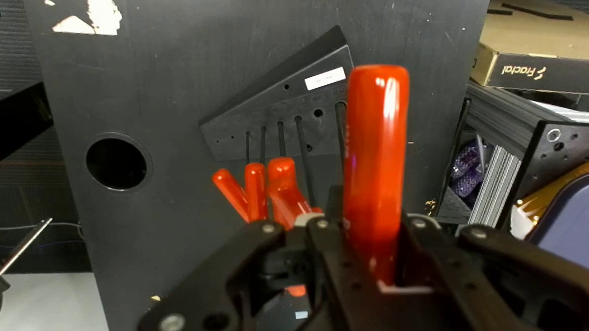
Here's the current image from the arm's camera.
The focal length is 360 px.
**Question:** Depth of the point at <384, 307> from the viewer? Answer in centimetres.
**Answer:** Approx. 7.9 cm

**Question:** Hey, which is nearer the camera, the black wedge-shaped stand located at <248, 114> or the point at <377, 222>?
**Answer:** The point at <377, 222>

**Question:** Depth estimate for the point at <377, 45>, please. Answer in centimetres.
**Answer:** Approx. 41.3 cm

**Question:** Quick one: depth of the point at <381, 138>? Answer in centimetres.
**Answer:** Approx. 12.0 cm

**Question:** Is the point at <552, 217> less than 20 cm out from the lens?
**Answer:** No

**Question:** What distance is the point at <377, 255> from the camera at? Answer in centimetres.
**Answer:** Approx. 12.5 cm

